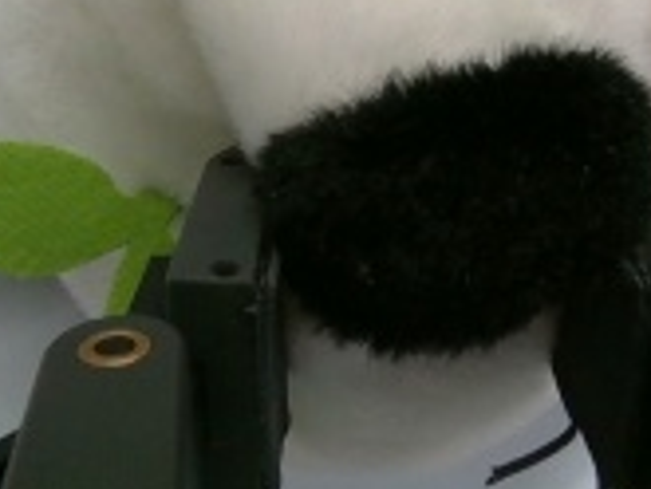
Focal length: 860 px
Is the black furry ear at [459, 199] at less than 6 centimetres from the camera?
nope
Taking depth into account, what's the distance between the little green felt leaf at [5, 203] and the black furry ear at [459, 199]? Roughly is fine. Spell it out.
seven centimetres
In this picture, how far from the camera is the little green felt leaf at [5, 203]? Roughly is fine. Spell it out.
twelve centimetres
